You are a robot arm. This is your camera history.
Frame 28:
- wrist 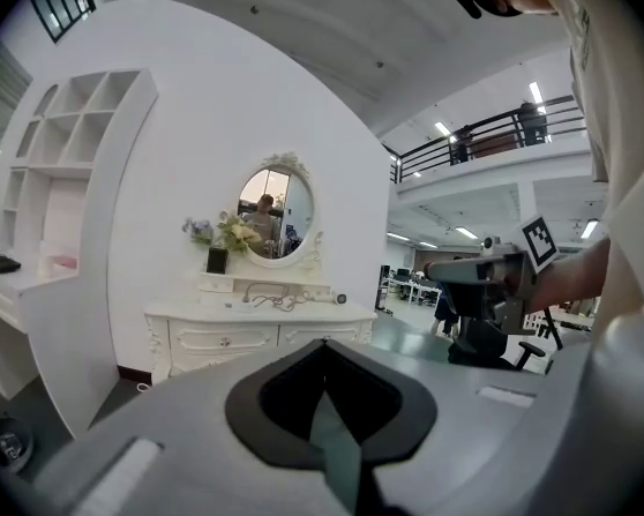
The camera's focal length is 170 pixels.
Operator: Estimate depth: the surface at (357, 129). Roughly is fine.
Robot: Approximately 51in
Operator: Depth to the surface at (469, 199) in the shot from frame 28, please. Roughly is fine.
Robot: Approximately 116in
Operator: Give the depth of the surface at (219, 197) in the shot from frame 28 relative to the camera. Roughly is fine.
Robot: Approximately 34in
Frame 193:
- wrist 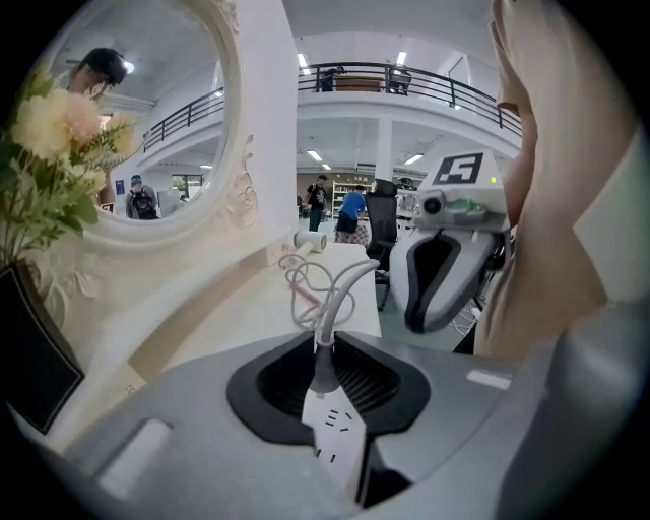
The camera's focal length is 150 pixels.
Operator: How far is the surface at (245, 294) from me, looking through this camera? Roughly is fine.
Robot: Approximately 13in
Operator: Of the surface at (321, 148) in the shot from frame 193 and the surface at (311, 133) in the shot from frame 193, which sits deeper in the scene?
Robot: The surface at (321, 148) in the shot from frame 193
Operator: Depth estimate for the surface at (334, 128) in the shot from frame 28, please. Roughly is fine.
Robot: Approximately 46in
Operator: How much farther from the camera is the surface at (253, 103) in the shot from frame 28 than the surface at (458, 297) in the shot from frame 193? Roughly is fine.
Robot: 32in
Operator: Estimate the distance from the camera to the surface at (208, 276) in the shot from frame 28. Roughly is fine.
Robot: Approximately 30in
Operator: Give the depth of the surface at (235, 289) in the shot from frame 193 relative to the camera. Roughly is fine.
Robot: Approximately 13in
